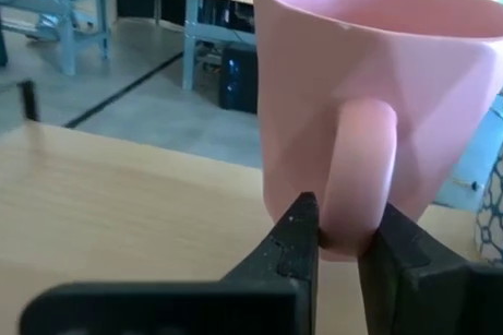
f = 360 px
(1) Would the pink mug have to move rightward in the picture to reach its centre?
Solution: No.
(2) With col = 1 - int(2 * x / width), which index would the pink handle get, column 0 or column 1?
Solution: Column 0.
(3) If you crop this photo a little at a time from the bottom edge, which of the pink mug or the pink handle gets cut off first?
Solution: The pink handle.
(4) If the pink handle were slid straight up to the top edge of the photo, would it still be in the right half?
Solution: Yes.
